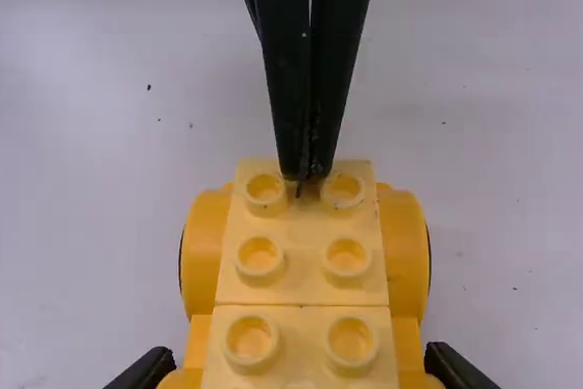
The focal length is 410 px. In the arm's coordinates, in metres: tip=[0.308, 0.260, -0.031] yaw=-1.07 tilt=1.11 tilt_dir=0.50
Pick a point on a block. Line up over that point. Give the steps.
Block: at (301, 380)
Spot straight below the gripper: (303, 368)
Gap right in the picture ~ 0.000 m
Gap up in the picture ~ -0.011 m
Picture right, in the arm's axes = (cos(yaw), sin(yaw)) = (cos(-1.07), sin(-1.07)) = (0.480, -0.877)
Picture up, in the arm's axes = (-sin(yaw), cos(yaw)) = (0.877, 0.480)
Move = gap right * picture right + gap up * picture up = 0.000 * (0.480, -0.877) + (-0.011) * (0.877, 0.480) = (-0.010, -0.005) m
New position = tip + move = (0.308, 0.260) + (-0.010, -0.005) = (0.298, 0.255) m
Length of the move = sqrt((-0.010)**2 + (-0.005)**2) = 0.011 m
Already lined up (within 0.02 m)? 0.011 < 0.02, so yes
